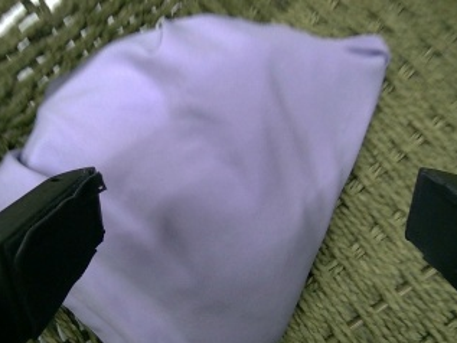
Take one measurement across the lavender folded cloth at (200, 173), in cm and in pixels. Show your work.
True size ≈ 13.6 cm
Endpoints: (39, 107), (327, 225)
Size in the image = √((327 - 39)² + (225 - 107)²) = 311 px
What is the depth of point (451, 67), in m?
0.143
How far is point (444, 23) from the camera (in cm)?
14.6
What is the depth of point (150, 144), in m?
0.118
